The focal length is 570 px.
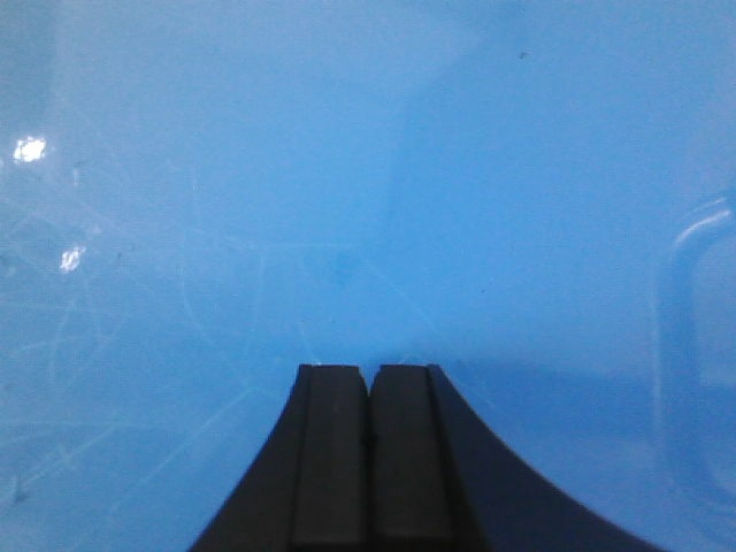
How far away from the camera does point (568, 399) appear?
5.87 inches

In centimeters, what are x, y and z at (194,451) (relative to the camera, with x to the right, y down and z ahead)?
(-4.1, 4.7, 13.9)

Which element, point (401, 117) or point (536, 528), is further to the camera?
point (401, 117)

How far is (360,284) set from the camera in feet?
0.49

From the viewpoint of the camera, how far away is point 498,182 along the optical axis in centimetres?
15.6

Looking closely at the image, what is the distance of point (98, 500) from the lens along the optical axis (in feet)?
0.45

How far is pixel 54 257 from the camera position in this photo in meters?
0.14

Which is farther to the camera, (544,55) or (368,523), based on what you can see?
(544,55)

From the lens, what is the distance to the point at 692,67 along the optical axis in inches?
6.42

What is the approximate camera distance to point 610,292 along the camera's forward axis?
15.4cm

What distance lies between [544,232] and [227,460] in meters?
0.10

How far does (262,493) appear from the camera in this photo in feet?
0.25

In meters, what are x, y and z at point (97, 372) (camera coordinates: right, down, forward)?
(-0.065, 0.027, 0.140)

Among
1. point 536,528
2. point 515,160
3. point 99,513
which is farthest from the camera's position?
point 515,160

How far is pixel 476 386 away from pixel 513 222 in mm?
45

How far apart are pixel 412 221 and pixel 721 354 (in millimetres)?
91

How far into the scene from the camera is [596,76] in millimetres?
161

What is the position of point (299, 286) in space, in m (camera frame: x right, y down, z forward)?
(-0.017, 0.007, 0.147)

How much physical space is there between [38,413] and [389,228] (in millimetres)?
96

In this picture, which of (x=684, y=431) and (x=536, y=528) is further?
(x=684, y=431)

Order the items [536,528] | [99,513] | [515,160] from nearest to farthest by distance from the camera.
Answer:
[536,528], [99,513], [515,160]

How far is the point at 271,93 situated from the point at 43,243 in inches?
2.72
